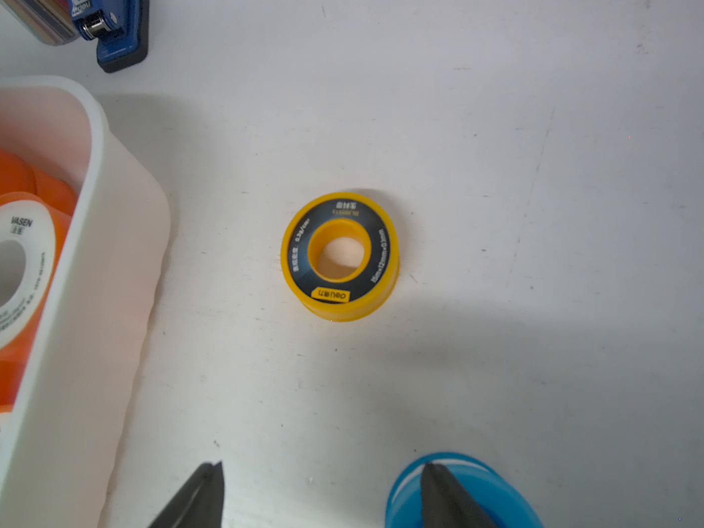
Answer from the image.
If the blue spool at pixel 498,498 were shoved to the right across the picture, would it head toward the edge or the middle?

The edge

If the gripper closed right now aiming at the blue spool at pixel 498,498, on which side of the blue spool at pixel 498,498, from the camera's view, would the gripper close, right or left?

Left

